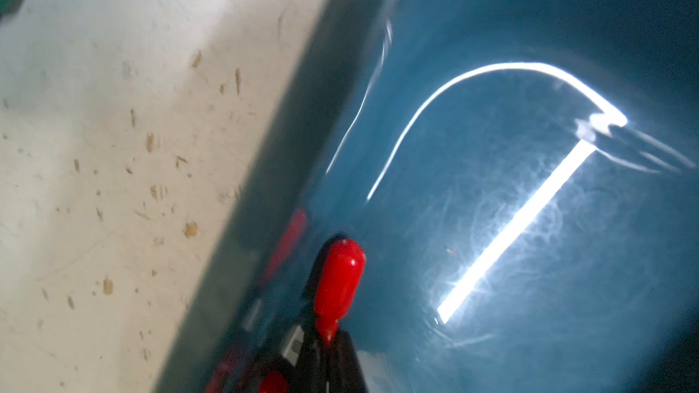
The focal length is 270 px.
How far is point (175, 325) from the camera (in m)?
0.108
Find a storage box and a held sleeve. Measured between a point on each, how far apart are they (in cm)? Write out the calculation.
Storage box: pixel (528, 265), depth ≈ 8.5 cm
Held sleeve: pixel (337, 282), depth ≈ 8.8 cm
Difference in the image plane ≈ 6.0 cm
Depth difference = 8.8 - 8.5 = 0.3 cm
Distance = sqrt(difference in the image plane^2 + depth difference^2) = sqrt(6.0^2 + 0.3^2) = 6.0 cm
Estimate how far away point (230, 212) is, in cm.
9.7
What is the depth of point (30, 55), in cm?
9.6
